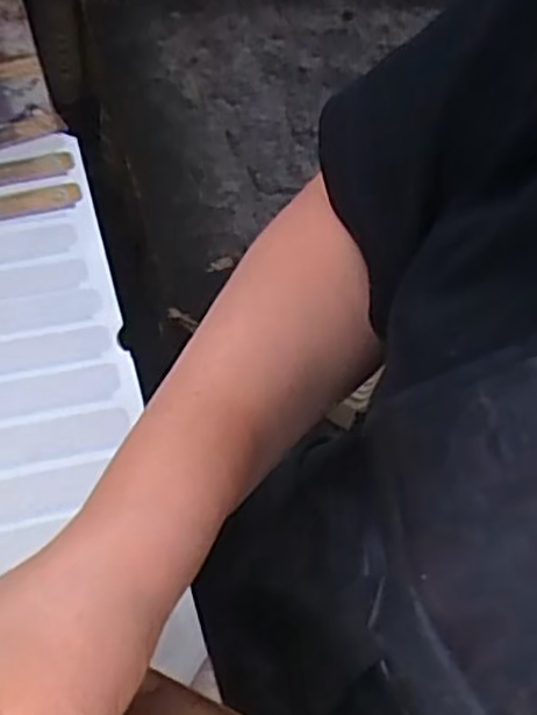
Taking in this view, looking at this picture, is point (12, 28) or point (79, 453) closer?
point (79, 453)

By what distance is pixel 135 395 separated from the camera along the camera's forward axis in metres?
0.433

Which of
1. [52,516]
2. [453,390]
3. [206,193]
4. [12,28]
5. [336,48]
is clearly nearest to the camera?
[453,390]

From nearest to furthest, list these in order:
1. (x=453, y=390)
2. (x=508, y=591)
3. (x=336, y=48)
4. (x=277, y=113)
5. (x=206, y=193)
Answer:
(x=508, y=591) → (x=453, y=390) → (x=206, y=193) → (x=277, y=113) → (x=336, y=48)

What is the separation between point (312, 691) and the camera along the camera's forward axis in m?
0.362

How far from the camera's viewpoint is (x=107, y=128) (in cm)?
125.1

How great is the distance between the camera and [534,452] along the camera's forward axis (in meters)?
0.238

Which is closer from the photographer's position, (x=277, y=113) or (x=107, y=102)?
(x=277, y=113)

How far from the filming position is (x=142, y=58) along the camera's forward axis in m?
1.126

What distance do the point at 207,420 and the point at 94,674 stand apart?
0.097m

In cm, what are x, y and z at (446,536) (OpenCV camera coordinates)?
(5.6, 5.6, 24.9)

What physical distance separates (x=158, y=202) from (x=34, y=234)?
38.9 centimetres

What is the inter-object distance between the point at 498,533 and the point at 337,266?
0.487 ft

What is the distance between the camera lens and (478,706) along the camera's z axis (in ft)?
0.793

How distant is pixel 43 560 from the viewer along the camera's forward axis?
26.3cm

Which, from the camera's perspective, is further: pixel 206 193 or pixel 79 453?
pixel 206 193

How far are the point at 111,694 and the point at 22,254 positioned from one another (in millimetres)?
317

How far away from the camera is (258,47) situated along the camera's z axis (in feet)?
3.672

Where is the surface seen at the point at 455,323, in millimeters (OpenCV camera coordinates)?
(64, -11, 276)

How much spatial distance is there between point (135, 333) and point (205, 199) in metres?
0.321

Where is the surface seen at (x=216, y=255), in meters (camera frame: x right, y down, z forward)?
(-0.057, -0.111, 0.862)

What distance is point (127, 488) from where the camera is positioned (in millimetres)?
280

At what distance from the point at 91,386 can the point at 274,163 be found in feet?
1.947
